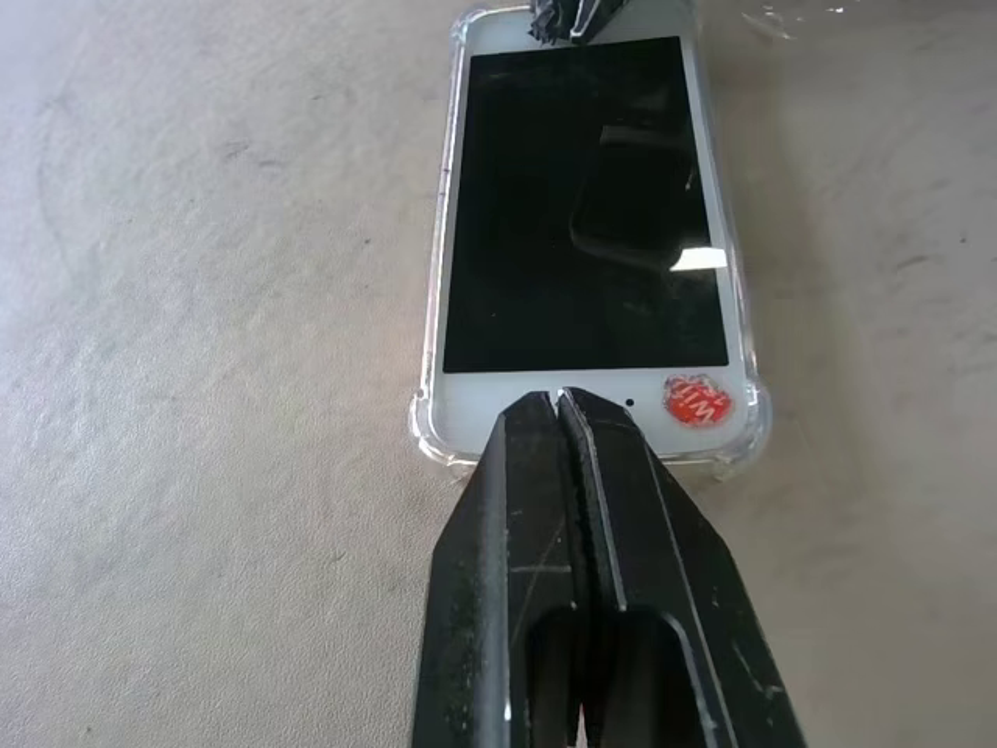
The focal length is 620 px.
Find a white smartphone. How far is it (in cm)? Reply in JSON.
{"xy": [586, 271], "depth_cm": 11.8}
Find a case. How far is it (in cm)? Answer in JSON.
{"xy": [725, 460], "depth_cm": 10.0}
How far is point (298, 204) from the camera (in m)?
0.143
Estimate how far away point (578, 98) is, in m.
0.135
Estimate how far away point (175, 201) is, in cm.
15.0
